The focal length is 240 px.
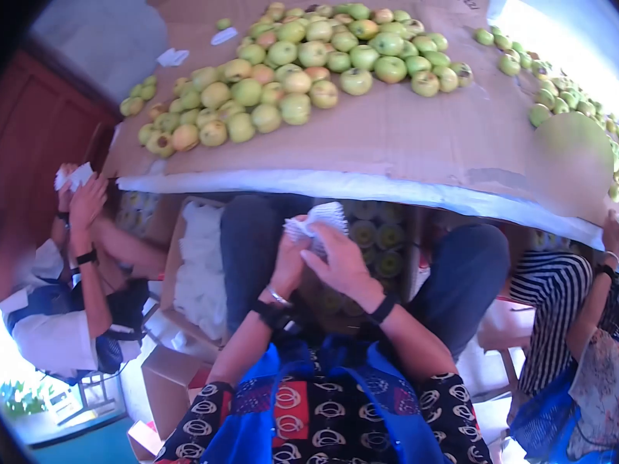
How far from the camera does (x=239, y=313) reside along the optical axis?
15.29 inches

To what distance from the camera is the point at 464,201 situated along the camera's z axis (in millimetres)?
366

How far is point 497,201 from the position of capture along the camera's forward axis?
0.348 meters

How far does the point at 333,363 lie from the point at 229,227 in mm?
288

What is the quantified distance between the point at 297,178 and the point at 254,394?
1.206 feet

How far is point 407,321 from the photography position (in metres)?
0.324

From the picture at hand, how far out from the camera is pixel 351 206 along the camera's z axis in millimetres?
722

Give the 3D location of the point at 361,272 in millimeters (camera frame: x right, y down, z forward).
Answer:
(81, 63, 361)

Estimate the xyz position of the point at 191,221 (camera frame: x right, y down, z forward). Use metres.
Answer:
(-0.374, -0.036, 0.683)

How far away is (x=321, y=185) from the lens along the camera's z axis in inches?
17.22

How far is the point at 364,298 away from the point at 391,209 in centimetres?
42.2

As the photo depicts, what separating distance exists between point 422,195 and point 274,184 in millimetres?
279

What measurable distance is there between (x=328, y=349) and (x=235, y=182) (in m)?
0.364

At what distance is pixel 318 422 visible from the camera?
205 mm

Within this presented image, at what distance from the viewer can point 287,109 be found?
0.412 meters

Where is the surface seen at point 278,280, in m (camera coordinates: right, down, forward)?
(-0.051, 0.078, 0.381)

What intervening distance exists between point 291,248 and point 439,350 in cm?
29.0

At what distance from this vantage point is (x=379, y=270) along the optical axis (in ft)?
2.199
